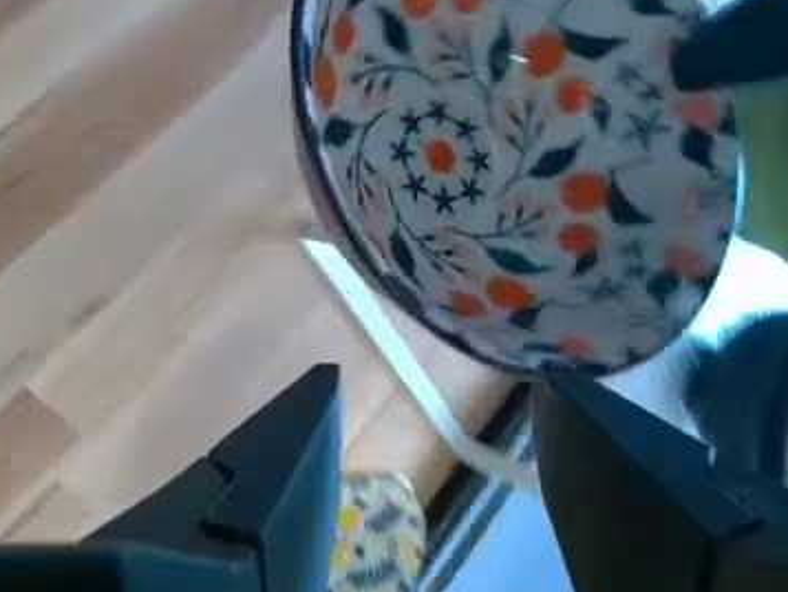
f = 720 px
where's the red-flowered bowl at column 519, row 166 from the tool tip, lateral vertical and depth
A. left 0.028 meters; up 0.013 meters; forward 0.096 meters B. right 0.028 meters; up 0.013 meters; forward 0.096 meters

B. right 0.028 meters; up 0.013 meters; forward 0.096 meters

